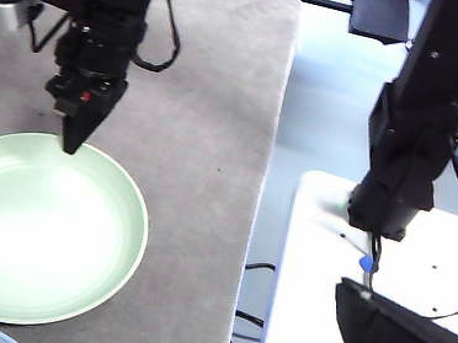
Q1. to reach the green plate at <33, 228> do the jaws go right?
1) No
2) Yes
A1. 1)

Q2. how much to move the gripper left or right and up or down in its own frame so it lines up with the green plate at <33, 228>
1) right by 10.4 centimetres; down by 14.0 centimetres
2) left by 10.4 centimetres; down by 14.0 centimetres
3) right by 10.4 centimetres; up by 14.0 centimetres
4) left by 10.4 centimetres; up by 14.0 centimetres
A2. 2)

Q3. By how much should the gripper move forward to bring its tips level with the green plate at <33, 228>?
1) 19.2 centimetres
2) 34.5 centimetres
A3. 2)

